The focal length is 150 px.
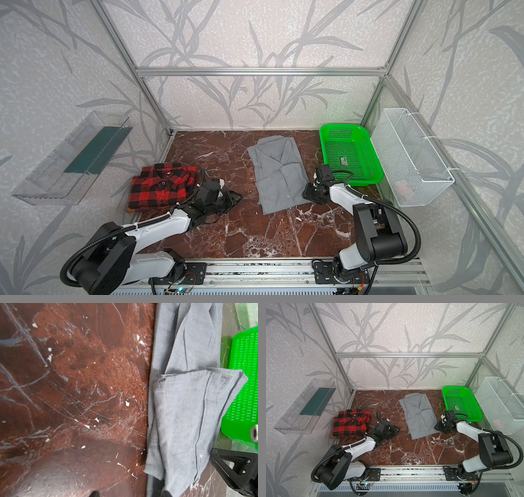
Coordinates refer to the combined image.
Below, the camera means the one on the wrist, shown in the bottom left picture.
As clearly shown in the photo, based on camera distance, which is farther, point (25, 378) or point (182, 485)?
point (182, 485)

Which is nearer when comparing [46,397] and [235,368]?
[46,397]

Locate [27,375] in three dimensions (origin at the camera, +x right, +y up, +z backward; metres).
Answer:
(-0.068, 0.015, -0.104)

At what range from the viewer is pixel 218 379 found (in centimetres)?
26.5

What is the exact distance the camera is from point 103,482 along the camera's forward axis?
0.15 metres

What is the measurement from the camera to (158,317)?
19.6cm

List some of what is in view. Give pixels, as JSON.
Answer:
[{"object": "green plastic basket", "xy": [249, 373]}]

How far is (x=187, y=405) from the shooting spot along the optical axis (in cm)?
21.9

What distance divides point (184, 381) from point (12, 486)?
20.6 cm

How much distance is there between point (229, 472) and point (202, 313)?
0.880 ft

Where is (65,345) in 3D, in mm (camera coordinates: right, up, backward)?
(-50, 38, -122)

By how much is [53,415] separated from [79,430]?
0.97 inches

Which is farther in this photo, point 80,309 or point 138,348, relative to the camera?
point 138,348

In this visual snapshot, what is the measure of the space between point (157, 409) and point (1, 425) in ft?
0.48

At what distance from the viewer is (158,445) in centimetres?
18.6

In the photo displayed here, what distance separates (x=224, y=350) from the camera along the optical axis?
44.7cm

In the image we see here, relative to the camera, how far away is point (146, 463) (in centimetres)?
18.5

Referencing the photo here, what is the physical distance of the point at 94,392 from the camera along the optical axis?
141mm
